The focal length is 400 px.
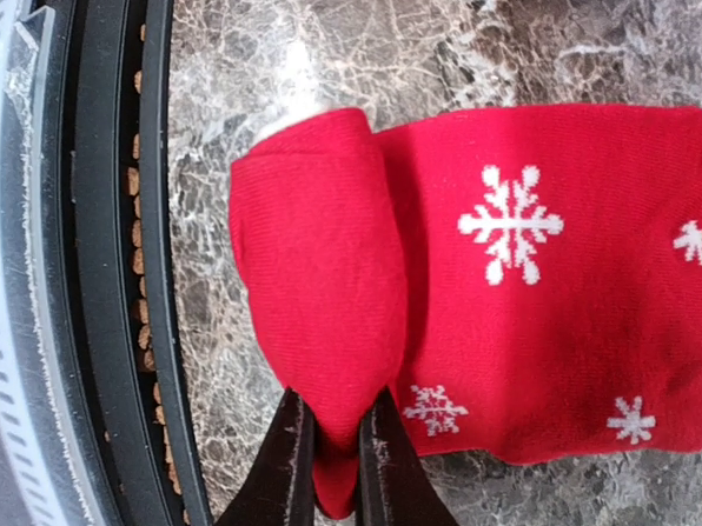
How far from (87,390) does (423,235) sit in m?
0.13

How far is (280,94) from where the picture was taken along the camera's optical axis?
0.305 feet

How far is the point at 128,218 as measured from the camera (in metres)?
0.11

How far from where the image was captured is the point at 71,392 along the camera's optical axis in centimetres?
11.9

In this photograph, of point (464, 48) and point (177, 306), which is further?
point (177, 306)

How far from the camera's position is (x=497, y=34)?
0.08 metres

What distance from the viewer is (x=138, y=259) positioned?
113mm

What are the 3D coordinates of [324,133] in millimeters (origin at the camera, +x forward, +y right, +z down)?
(70, -5, -23)

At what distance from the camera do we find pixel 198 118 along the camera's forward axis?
0.322 ft

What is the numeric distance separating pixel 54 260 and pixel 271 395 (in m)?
0.09

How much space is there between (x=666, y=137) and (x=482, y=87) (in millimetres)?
45

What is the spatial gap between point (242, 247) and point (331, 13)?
6.3 centimetres

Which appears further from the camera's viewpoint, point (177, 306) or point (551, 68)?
point (177, 306)

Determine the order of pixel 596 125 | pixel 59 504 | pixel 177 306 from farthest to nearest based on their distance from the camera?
1. pixel 59 504
2. pixel 177 306
3. pixel 596 125

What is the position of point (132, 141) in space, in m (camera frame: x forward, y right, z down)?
(0.109, -0.068, -0.038)

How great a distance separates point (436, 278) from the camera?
0.274 feet

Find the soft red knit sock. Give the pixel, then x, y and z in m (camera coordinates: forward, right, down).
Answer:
(531, 328), at (0.079, 0.039, 0.014)

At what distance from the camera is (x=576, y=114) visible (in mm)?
74
